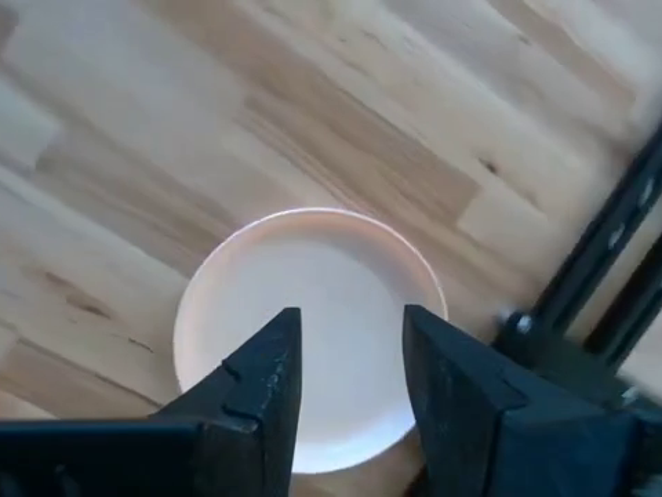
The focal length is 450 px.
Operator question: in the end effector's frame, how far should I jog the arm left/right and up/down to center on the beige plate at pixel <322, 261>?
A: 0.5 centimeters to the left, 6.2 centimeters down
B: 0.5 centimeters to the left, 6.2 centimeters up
A
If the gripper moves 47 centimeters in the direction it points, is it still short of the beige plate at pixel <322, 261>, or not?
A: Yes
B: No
B
